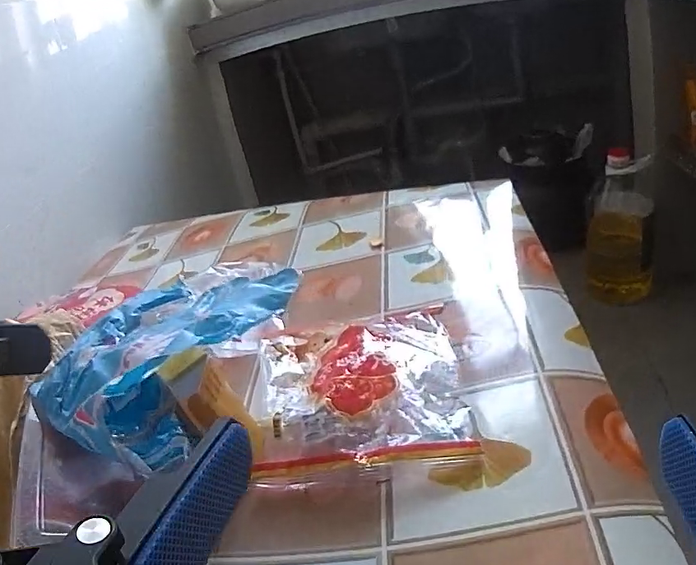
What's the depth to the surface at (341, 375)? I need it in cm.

The surface at (341, 375) lies at roughly 29.0 cm from the camera.

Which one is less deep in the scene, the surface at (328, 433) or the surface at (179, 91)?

Comparing how far the surface at (328, 433) and the surface at (179, 91) are from the camera, the nearer is the surface at (328, 433).

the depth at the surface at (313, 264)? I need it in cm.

The surface at (313, 264) sits 49.3 cm from the camera.

